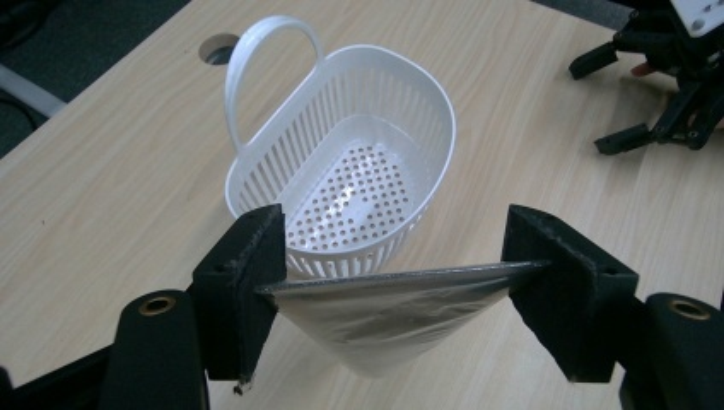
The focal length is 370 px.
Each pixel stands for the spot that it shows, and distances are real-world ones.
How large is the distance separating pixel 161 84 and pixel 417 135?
10.91 inches

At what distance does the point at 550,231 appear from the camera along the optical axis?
0.083 m

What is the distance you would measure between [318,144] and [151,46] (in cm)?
25.3

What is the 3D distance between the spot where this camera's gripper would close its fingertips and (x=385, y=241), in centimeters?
9.6

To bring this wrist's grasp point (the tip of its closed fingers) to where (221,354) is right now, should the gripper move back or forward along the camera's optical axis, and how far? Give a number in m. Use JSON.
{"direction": "back", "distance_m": 0.042}

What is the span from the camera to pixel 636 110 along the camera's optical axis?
1.212ft

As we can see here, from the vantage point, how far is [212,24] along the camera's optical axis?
1.389ft

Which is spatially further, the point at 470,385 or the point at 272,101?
the point at 272,101

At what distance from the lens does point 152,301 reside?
0.068 m

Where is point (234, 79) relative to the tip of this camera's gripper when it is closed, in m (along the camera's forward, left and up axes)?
(0.078, 0.076, 0.073)

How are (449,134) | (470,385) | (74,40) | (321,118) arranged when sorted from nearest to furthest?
(449,134)
(470,385)
(321,118)
(74,40)

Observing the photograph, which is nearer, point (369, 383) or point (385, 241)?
point (385, 241)

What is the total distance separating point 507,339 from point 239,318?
0.847 feet

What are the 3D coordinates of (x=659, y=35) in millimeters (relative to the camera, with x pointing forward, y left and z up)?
(326, -264, 151)

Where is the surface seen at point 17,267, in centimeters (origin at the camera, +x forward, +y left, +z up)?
(30.1, 28.1, -5.1)

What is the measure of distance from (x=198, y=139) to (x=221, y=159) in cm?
3.5

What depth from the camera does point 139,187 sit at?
333mm

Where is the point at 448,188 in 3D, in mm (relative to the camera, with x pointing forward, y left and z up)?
(332, -77, 15)

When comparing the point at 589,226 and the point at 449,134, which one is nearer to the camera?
the point at 449,134

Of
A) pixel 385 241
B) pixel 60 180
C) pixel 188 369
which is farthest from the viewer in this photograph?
pixel 60 180

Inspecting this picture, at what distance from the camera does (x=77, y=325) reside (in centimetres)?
28.1

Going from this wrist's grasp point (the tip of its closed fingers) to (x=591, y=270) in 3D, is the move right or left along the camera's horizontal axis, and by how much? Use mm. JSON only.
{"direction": "right", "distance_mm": 33}

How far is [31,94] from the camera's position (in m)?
1.180

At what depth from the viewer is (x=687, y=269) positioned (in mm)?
300

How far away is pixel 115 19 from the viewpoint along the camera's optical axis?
4.480 feet

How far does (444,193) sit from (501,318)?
11.3cm

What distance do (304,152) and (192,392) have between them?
0.844ft
